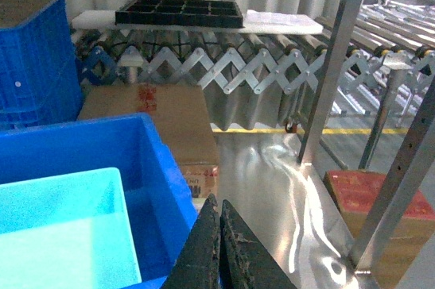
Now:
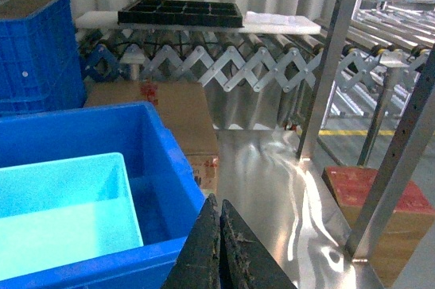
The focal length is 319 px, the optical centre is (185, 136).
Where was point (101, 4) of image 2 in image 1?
[99, 1]
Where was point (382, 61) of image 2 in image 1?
[385, 62]
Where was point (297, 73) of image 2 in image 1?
[298, 75]
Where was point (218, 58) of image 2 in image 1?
[218, 60]
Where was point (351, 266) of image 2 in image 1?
[354, 278]
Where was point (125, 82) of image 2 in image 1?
[123, 85]
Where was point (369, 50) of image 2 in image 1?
[372, 51]
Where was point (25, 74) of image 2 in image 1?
[17, 84]
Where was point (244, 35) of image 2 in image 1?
[244, 35]
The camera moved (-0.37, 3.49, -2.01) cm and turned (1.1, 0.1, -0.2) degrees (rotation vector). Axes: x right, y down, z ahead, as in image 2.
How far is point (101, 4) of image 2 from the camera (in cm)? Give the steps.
Same point in image 1: (99, 1)
Lens distortion: small
Corrected for the turn = (99, 1) rotated by (-1.1, -0.1, 0.2) degrees = (100, 8)
Parallax in y = 8 - 4 = 4 px, too small to triangulate
Depth by eye ≈ 166.1 cm
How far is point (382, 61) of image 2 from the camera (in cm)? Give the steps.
Same point in image 1: (385, 62)
Lens distortion: small
Corrected for the turn = (385, 62) rotated by (-1.1, -0.1, 0.2) degrees = (384, 69)
Parallax in y = 69 - 61 = 8 px, too small to triangulate
Depth by eye ≈ 113.0 cm
